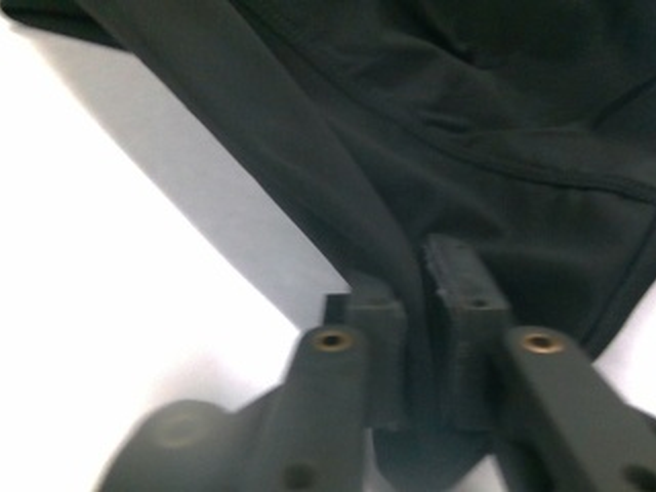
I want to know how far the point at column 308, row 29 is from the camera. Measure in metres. Roughly 0.163 metres.
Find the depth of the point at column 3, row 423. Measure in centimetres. The camera is 10.3 centimetres from the point at column 3, row 423.
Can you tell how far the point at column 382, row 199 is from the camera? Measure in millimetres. About 127 millimetres.
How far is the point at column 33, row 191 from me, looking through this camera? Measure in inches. Roughly 5.3 inches from the viewpoint.
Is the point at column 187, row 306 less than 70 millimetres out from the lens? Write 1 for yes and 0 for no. 0
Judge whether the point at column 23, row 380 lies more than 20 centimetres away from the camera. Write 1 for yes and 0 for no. 0
